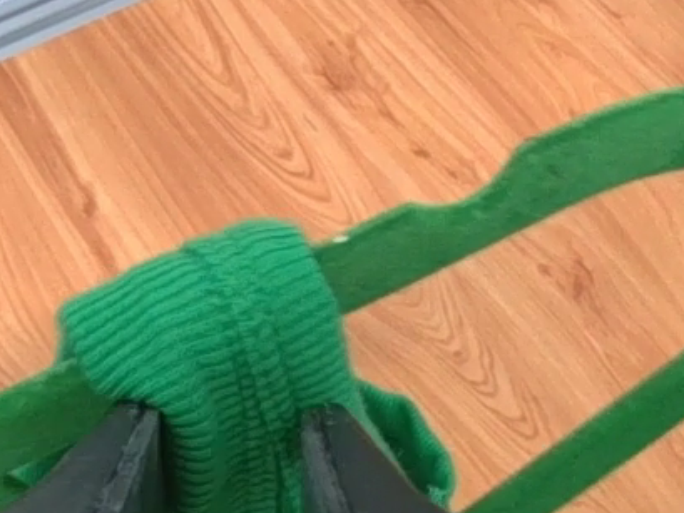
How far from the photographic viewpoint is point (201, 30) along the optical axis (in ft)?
2.139

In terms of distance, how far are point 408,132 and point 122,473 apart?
53.9 cm

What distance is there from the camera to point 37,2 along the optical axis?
67.9 centimetres

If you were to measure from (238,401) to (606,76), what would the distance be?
588mm

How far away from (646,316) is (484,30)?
20.7cm

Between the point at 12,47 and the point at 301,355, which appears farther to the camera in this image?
the point at 12,47

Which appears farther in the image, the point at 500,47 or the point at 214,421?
the point at 500,47

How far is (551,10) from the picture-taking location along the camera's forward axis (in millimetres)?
700

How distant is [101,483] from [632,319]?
0.522 metres

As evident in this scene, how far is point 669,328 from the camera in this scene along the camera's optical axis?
0.597m

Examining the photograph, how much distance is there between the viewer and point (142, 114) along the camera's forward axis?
0.615 m

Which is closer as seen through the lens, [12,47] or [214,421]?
[214,421]

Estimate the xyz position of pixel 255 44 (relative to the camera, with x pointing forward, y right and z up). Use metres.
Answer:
(0.652, -0.054, 0.127)

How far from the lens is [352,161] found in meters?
0.620

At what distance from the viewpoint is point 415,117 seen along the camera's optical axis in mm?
642

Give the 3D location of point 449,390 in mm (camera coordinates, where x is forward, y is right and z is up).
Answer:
(560, 53, -69)

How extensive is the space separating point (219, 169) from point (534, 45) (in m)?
0.218

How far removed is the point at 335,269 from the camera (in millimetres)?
145

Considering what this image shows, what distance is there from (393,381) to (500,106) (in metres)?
0.194

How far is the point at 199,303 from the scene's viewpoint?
130 millimetres

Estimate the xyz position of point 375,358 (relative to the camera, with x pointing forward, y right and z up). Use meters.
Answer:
(0.562, 0.016, -0.053)
